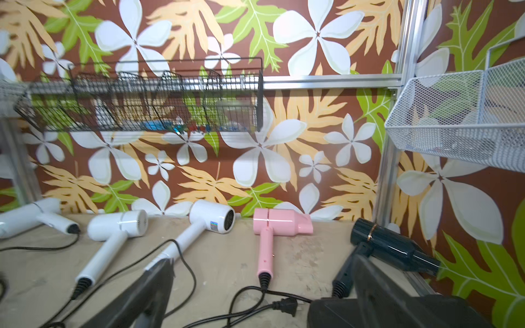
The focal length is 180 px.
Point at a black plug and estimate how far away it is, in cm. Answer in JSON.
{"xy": [287, 304], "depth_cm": 30.8}
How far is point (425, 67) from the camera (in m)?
0.43
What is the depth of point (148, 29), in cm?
51.0
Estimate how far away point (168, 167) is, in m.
0.62
